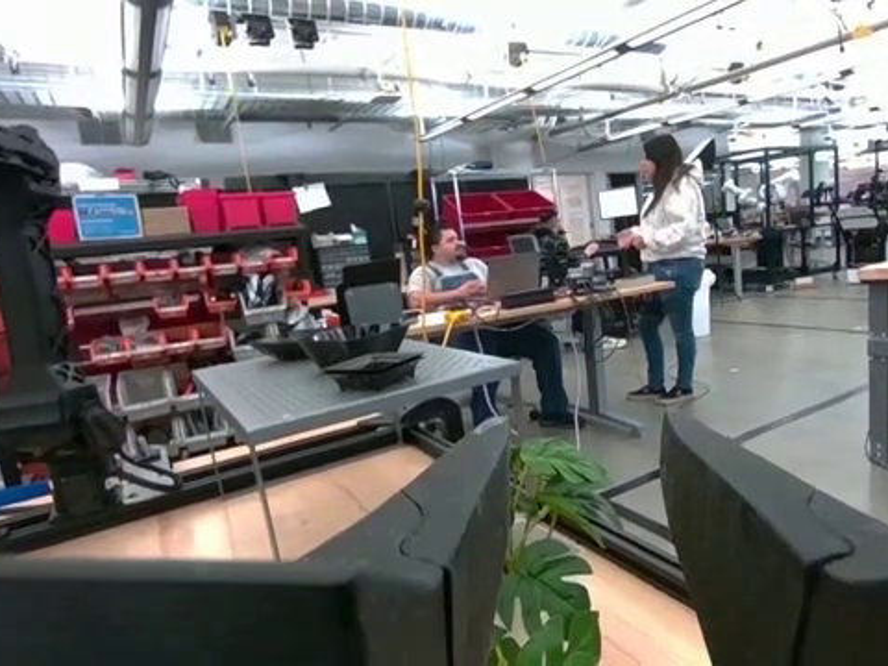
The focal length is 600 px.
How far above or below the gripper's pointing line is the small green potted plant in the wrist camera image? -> Down: 203 mm.
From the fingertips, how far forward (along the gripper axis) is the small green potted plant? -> 157 mm.
